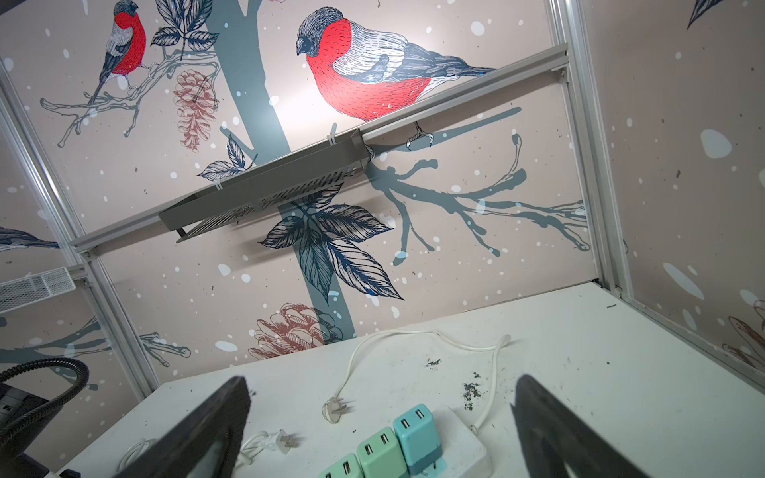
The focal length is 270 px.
Operator: Would the hand remain short of the power strip seen at (466, 460) following a 20 centimeters forward move along its axis? (Y/N)
Robot: N
Operator: Looking at the image, how far left or right of the fingertips is the teal plug seen at (418, 439), in centimetres? Round it. Reply in plain English.
Robot: Looks like 4 centimeters to the right.
Operator: The teal plug seen at (418, 439): how far in front of the fingers, along the direction the hand points, in centimetres? Round it. Reply in plain English.
Robot: Still 10 centimeters.
Operator: how do i move the hand so it points straight at the power strip seen at (466, 460), left/right and up/down
Measure in centimetres. Round it. Reply in plain English.
Robot: Adjust 9 centimeters to the right and 23 centimeters down.
Operator: Teleop check: in the wrist view, should I jog up or down to line up with the teal plug seen at (418, 439), and how far, in centimetres? Round it. Reply in plain English.
Robot: Offset is 21 centimeters down.
